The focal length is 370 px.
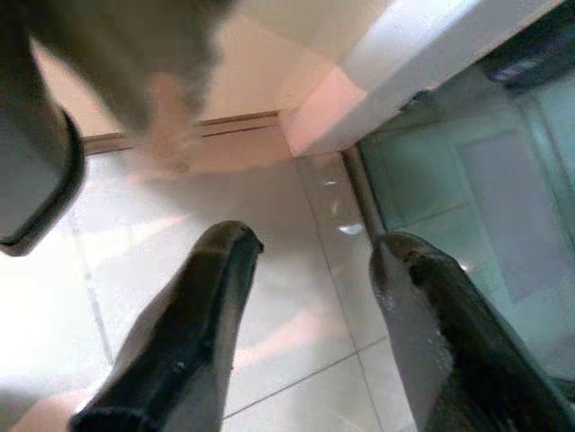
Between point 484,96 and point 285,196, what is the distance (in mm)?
537

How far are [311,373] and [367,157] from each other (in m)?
0.52

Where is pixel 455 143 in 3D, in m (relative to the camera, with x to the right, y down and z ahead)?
(0.423, -0.174, 0.902)

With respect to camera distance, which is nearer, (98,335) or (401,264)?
(401,264)

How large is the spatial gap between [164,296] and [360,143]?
2.897ft

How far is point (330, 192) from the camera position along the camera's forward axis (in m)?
0.89

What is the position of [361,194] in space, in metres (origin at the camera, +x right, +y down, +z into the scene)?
(0.191, -0.047, 0.914)

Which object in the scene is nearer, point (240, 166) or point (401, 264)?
point (401, 264)

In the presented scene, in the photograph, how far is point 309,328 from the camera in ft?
2.71

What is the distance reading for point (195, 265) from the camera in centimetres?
7.4

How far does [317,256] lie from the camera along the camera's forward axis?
2.830ft

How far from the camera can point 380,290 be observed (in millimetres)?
97

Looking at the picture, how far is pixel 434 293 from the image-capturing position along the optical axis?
6.6cm

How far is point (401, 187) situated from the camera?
90.6 cm

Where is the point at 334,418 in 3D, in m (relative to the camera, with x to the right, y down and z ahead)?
(0.112, 0.464, 0.824)

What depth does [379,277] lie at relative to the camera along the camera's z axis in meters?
0.10

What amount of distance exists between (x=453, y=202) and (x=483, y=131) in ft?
0.59

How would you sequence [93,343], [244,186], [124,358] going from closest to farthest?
[124,358], [93,343], [244,186]

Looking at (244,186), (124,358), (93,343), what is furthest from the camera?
(244,186)

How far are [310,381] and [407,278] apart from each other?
2.703 feet

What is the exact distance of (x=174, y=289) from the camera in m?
0.07

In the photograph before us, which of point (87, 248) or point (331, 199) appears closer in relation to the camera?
point (87, 248)
